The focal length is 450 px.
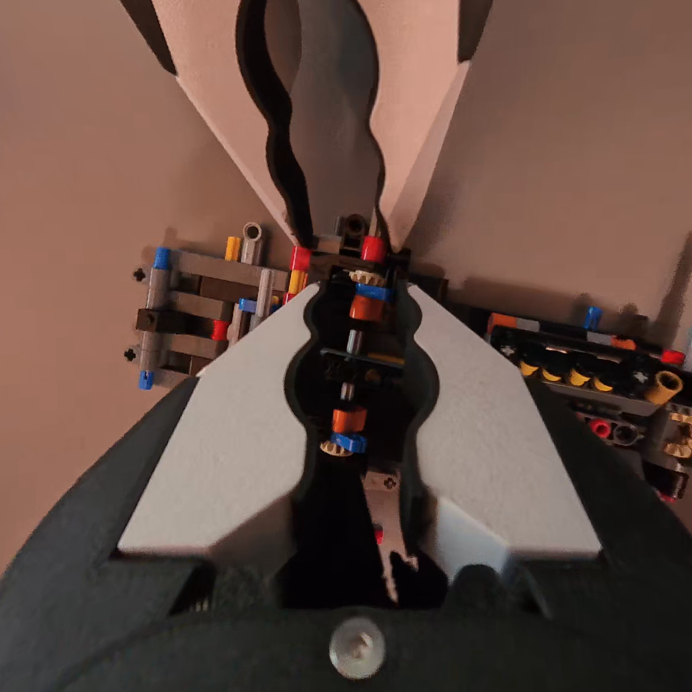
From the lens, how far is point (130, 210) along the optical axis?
0.187 metres

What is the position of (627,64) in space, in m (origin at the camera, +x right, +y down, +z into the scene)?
(0.096, -0.096, 0.146)

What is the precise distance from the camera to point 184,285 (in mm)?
184

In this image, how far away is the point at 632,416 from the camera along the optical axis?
14.8cm

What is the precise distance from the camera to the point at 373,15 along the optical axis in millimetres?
96

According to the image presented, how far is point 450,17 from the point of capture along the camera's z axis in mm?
93

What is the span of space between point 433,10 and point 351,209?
8.2 cm

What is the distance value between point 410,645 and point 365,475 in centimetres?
12.8

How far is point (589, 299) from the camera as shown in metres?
0.162

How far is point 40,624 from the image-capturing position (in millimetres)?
57

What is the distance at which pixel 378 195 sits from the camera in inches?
5.10

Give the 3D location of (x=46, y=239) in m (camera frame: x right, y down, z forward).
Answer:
(-0.126, -0.046, 0.196)

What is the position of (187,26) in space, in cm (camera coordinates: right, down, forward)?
(-3.7, -7.6, 10.6)

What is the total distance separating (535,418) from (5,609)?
8.4 cm

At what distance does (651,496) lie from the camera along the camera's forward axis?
6.9 centimetres
